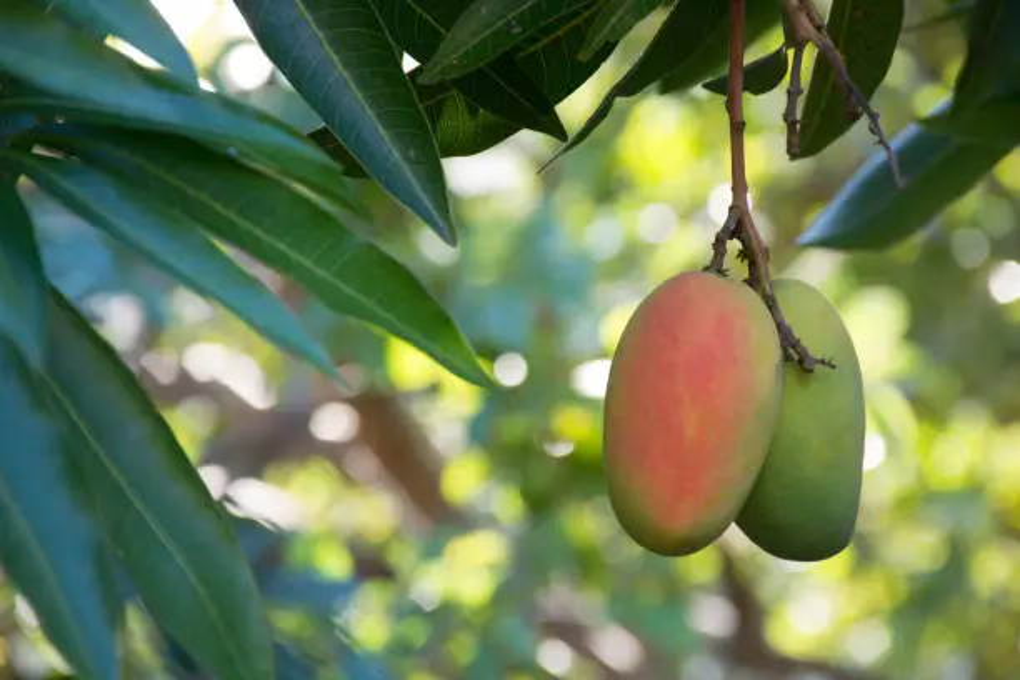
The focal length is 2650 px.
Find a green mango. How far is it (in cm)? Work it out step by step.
Location: (810, 442)
Edge pixels: (800, 559), (824, 299)
Size in the image = √((824 − 800)² + (559 − 299)²) = 261 px
Physical size ≈ 11.0 cm
Distance = focal length × physical size ÷ size in the image = 2650 × 11.0 ÷ 261 = 111.7 cm
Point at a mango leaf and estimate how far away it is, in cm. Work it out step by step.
Location: (280, 235)
Edge pixels: (44, 135), (487, 379)
Size in the image = √((487 − 44)² + (379 − 135)²) = 506 px
Physical size ≈ 20.4 cm
Distance = focal length × physical size ÷ size in the image = 2650 × 20.4 ÷ 506 = 106.8 cm
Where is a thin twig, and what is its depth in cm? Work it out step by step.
Location: (794, 100)
Edge pixels: (790, 157), (799, 42)
Size in the image = √((799 − 790)² + (157 − 42)²) = 115 px
Physical size ≈ 5.0 cm
Distance = focal length × physical size ÷ size in the image = 2650 × 5.0 ÷ 115 = 115.2 cm
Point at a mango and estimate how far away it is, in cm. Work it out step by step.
Location: (690, 412)
Edge pixels: (660, 552), (714, 275)
Size in the image = √((714 − 660)² + (552 − 275)²) = 282 px
Physical size ≈ 11.6 cm
Distance = focal length × physical size ÷ size in the image = 2650 × 11.6 ÷ 282 = 109.0 cm
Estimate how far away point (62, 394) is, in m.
1.092
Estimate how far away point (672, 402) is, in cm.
108.5
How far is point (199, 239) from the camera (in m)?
1.040
